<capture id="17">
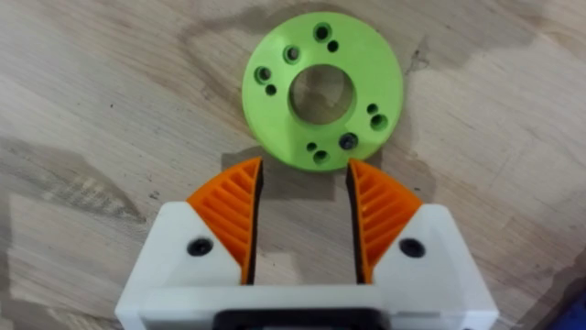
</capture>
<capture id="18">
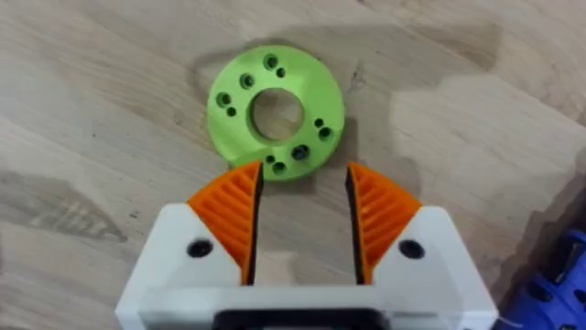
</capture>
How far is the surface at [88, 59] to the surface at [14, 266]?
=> about 18.1 centimeters
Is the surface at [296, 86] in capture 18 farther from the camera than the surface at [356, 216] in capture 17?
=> yes
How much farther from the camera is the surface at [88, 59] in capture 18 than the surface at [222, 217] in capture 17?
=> 6.6 centimeters
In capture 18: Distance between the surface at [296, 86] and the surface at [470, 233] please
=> about 17.6 centimeters
